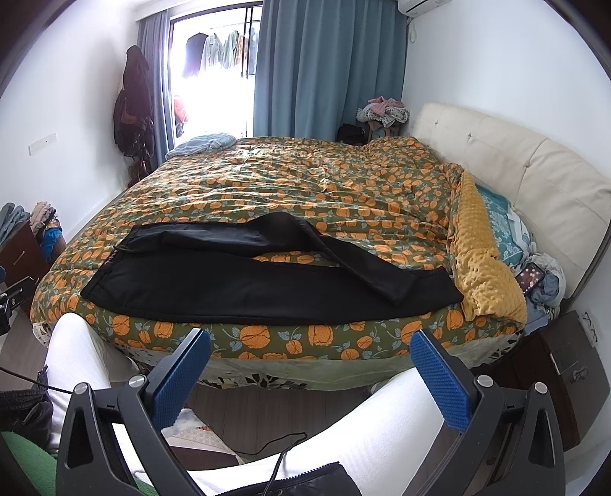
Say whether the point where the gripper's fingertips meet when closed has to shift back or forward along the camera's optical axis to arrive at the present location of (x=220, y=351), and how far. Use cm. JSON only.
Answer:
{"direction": "forward", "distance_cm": 26.9}

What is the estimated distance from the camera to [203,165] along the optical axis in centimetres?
117.8

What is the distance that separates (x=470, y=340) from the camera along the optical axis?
437 mm

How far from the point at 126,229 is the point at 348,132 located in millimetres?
2431

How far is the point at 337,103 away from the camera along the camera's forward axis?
209.5cm

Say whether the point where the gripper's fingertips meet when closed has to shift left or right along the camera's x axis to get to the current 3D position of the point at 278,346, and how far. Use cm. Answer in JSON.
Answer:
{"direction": "left", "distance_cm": 5.7}

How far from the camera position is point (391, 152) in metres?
1.330

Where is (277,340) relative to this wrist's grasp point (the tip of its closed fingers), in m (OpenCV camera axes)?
(-0.060, 0.105, 0.283)

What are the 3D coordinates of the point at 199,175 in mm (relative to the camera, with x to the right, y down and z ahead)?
(-560, -445, 1042)

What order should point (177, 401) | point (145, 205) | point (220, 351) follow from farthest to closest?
point (145, 205) > point (220, 351) > point (177, 401)

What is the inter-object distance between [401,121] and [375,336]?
2414 mm

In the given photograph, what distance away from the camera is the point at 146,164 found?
219.4 centimetres

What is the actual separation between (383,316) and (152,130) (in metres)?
2.970

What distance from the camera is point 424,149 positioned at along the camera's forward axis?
49.12 inches

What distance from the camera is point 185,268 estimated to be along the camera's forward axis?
50.3cm

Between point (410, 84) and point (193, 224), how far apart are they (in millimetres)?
2587

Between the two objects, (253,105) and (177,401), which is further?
(253,105)

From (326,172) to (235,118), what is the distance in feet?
7.681

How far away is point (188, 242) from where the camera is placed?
0.548 metres

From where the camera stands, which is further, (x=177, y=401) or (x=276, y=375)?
(x=276, y=375)

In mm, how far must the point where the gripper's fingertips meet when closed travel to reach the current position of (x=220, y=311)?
346

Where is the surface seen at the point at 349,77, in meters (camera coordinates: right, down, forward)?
(0.447, -2.056, 1.982)

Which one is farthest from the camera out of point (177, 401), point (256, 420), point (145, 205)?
point (145, 205)

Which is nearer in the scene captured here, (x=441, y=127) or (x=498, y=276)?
(x=498, y=276)

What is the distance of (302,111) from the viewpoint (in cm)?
217.4

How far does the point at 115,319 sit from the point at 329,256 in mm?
535

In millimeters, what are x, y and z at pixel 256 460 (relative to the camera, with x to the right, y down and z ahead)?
(-171, 633, 539)
